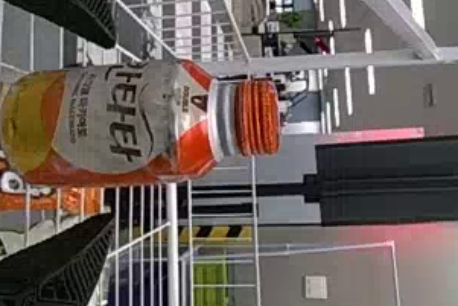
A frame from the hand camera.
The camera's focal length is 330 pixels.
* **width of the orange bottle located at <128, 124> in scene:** 2.3 inches
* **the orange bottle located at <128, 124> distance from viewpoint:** 5.7 inches
